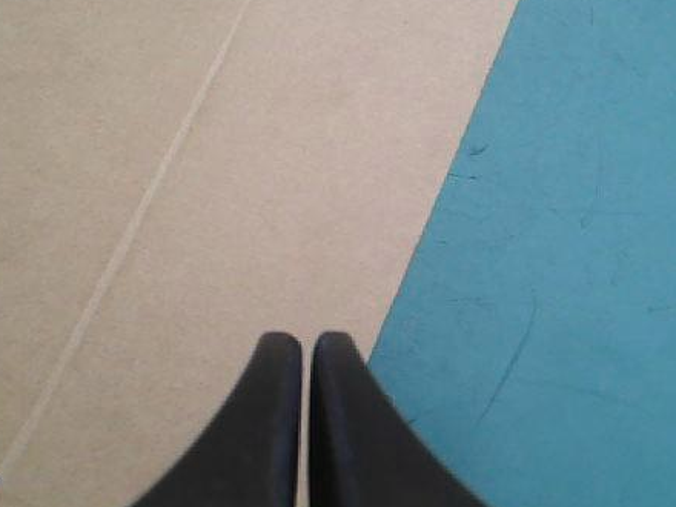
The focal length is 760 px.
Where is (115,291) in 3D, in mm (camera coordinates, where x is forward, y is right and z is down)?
(280, -82, 14)

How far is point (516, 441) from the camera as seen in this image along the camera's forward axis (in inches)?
11.02

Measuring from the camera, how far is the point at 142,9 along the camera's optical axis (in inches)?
11.82

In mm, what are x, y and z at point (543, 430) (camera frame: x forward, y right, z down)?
(281, 72, 62)

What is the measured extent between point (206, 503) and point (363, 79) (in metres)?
0.24

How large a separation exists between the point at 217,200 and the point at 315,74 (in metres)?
0.06

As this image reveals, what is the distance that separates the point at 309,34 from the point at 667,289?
16.7 cm

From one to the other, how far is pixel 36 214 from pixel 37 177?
15 mm

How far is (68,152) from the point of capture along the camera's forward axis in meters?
0.29

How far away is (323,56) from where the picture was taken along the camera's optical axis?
30.0cm

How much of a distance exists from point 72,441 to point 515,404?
157 mm

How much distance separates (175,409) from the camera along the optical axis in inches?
10.73

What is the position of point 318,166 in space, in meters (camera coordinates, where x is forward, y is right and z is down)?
(0.292, -0.007, -0.034)

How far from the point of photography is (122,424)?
10.66 inches

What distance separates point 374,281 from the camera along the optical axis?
0.29 meters

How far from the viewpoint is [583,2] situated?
0.31 m

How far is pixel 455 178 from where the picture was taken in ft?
0.97

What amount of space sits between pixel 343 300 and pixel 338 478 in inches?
7.95
